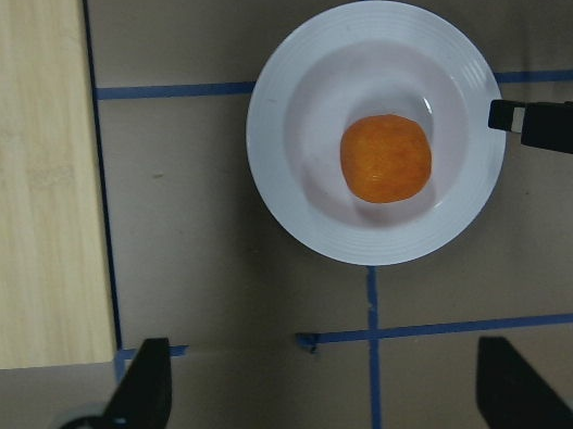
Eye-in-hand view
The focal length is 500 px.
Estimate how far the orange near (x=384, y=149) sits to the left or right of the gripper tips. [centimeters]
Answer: Right by 6.7 centimeters
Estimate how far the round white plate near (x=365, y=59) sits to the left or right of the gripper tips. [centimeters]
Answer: Right by 5.8 centimeters
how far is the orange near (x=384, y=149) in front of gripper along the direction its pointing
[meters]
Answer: 0.243 meters
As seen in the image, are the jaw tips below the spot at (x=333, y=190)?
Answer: Yes
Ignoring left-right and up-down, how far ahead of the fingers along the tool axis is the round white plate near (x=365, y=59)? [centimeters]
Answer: 28.6 centimeters
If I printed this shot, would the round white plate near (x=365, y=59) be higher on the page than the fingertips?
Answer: Yes
